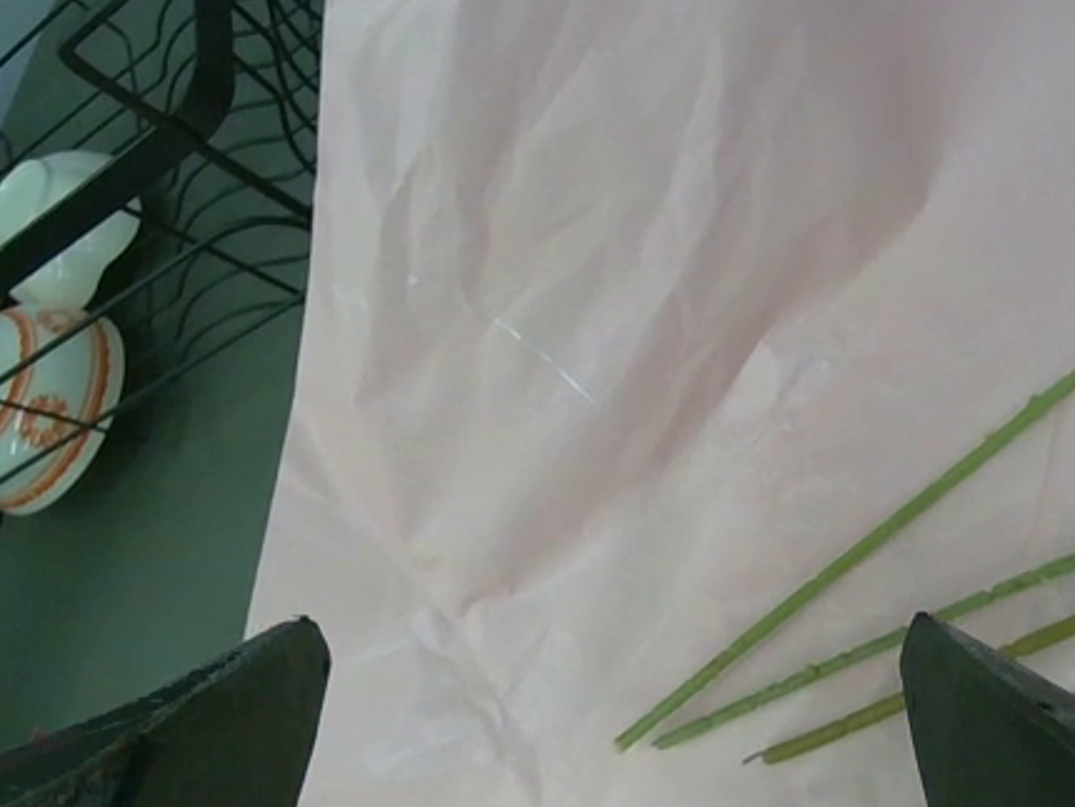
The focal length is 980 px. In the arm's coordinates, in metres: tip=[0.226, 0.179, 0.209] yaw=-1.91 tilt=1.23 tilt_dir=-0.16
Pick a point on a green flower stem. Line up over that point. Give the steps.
Green flower stem: pixel (1046, 401)
Spot straight below the gripper: (883, 740)
Gap right in the image: about 0.062 m
Gap up in the image: about 0.106 m
Image right, in the arm's axes = (cos(yaw), sin(yaw)) = (cos(-1.91), sin(-1.91)) = (-0.333, -0.943)
Image up, in the arm's axes = (-sin(yaw), cos(yaw)) = (0.943, -0.333)
Move = gap right * image right + gap up * image up = 0.062 * (-0.333, -0.943) + 0.106 * (0.943, -0.333) = (0.079, -0.094) m
Target = tip + move = (0.226, 0.179) + (0.079, -0.094) = (0.305, 0.085) m
Length of the move = sqrt(0.079^2 + (-0.094)^2) = 0.123 m
Lined up to begin with (within 0.02 m)? 0.123 >= 0.02, so no
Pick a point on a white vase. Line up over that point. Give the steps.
White vase: pixel (18, 443)
Spot straight below the gripper: (883, 740)
Gap right in the image: about -0.387 m
Gap up in the image: about 0.148 m
Image right, in the arm's axes = (cos(yaw), sin(yaw)) = (cos(-1.91), sin(-1.91)) = (-0.333, -0.943)
Image up, in the arm's axes = (-sin(yaw), cos(yaw)) = (0.943, -0.333)
Move = gap right * image right + gap up * image up = -0.387 * (-0.333, -0.943) + 0.148 * (0.943, -0.333) = (0.268, 0.316) m
Target = tip + move = (0.226, 0.179) + (0.268, 0.316) = (0.494, 0.495) m
Length of the move = sqrt(0.268^2 + 0.316^2) = 0.414 m
Lined up to begin with (within 0.02 m)? 0.414 >= 0.02, so no
